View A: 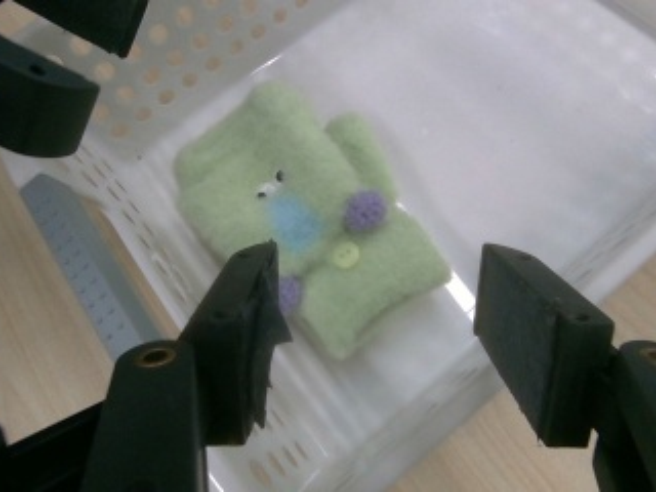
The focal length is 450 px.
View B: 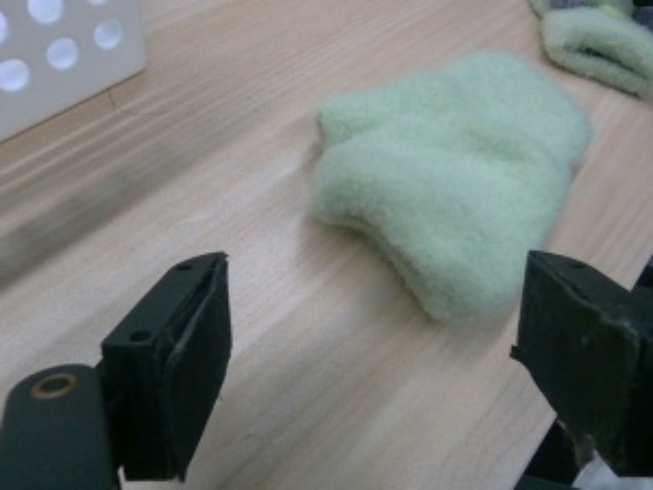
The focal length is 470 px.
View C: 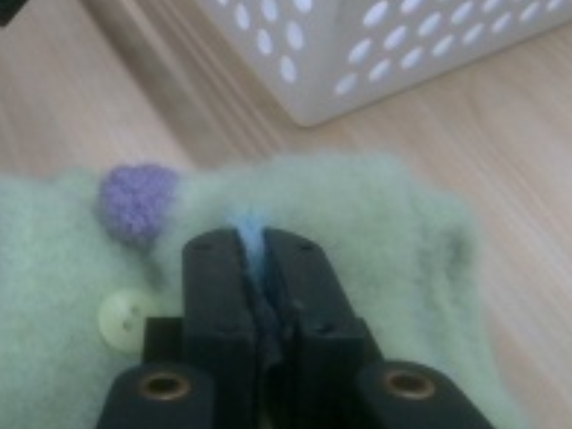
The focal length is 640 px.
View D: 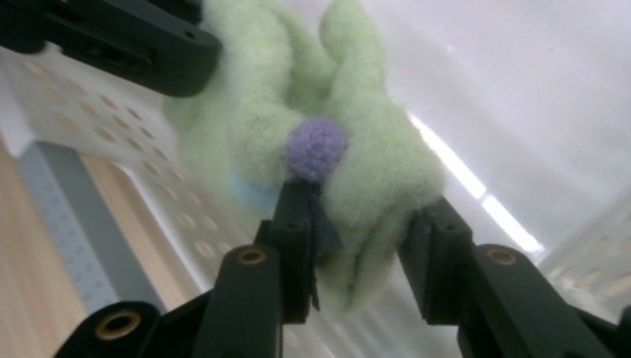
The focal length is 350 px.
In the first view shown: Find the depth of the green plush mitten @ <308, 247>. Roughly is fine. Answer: 17 centimeters
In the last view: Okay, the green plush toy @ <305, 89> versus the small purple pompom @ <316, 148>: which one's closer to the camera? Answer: The small purple pompom
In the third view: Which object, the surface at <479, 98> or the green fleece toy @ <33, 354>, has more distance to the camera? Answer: The surface at <479, 98>
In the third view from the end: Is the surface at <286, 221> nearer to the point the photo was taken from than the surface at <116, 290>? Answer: No
